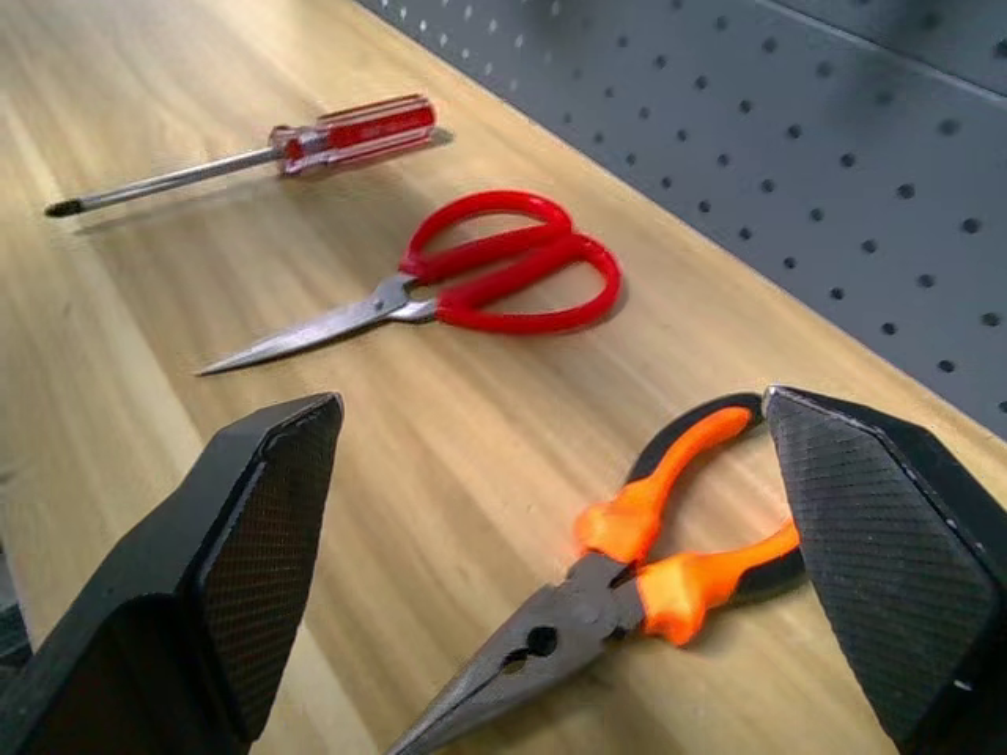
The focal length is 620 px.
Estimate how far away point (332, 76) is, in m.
0.386
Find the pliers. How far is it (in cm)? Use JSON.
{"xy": [614, 596], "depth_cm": 16.1}
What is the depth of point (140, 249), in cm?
26.5
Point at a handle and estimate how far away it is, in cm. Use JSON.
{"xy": [477, 252], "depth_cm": 26.8}
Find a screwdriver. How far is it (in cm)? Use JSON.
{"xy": [386, 126], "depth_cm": 31.9}
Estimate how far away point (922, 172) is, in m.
0.218
